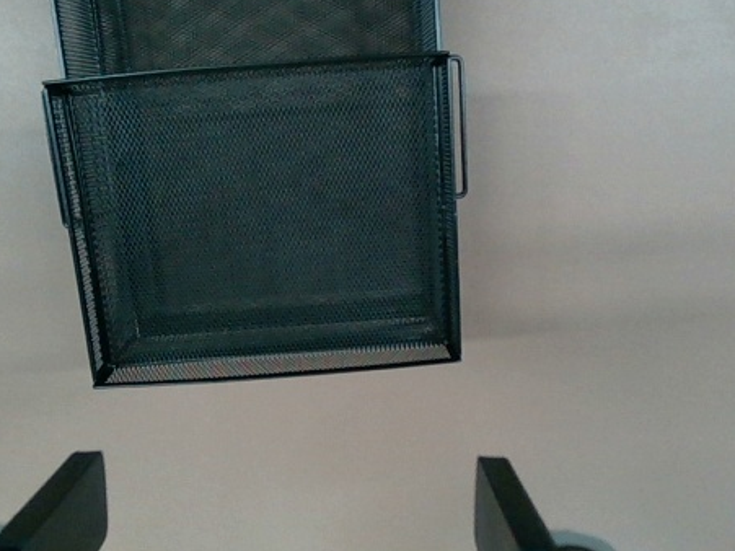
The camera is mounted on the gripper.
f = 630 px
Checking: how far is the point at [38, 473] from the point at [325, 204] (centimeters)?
Around 37.5 centimetres.
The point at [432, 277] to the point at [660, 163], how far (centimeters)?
Around 22.6 centimetres.
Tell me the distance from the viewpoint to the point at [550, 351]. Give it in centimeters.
Around 58.9 centimetres.
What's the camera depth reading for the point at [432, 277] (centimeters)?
Around 52.5 centimetres.
